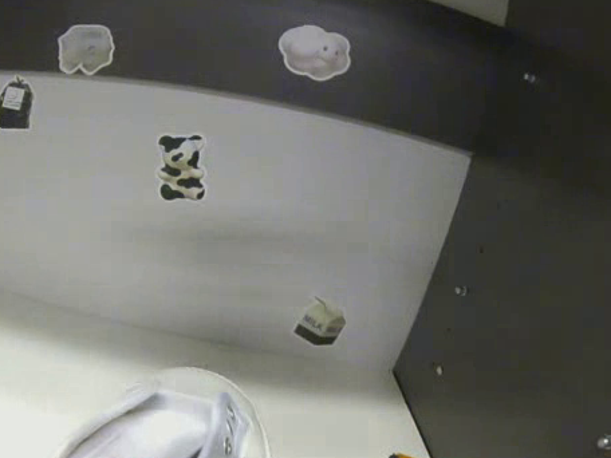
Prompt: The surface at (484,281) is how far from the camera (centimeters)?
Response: That's 24.8 cm.

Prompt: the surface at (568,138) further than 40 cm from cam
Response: no

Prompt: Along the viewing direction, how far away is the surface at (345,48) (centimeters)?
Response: Somewhere near 27.1 cm.

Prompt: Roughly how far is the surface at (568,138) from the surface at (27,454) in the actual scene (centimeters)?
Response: My estimate is 34.2 cm.

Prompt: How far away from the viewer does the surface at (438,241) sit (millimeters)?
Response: Depth: 315 mm.

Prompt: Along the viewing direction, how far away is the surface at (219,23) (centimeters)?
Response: I'd say 25.9 cm.

